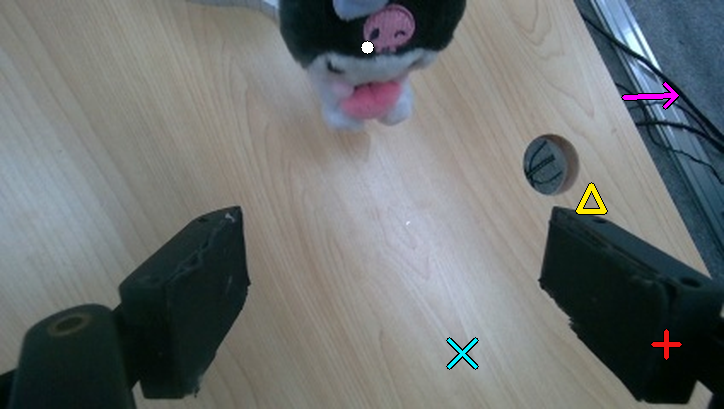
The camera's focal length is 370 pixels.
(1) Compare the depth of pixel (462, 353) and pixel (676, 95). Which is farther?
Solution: pixel (676, 95)
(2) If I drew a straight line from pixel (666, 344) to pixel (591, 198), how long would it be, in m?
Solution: 0.273
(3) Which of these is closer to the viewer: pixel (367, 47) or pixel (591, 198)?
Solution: pixel (367, 47)
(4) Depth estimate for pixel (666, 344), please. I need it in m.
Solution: 0.062
